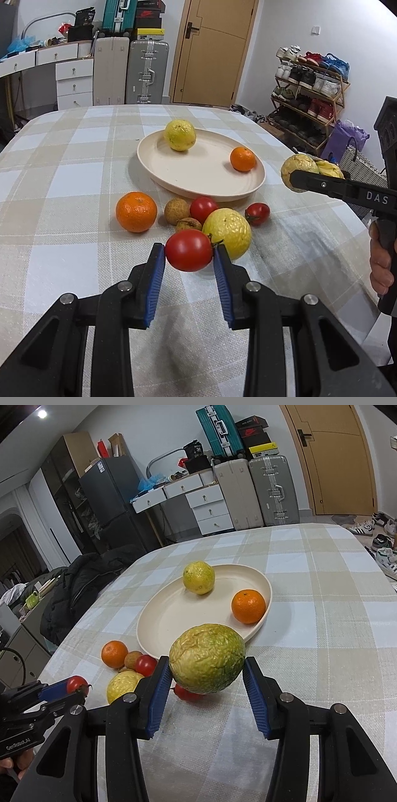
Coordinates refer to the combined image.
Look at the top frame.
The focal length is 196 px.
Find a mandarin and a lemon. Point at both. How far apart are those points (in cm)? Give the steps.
Mandarin: at (243, 159), depth ≈ 34.2 cm
Lemon: at (180, 134), depth ≈ 34.1 cm
Offset in the image plane ≈ 12.4 cm
Depth offset = 34.2 − 34.1 = 0.1 cm
Straight-line distance = √(offset in the image plane² + depth offset²) = √(12.4² + 0.1²) = 12.4 cm
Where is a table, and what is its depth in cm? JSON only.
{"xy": [36, 196], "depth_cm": 22.9}
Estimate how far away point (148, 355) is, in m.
0.12
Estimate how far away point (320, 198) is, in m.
0.36
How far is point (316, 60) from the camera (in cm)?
115.2
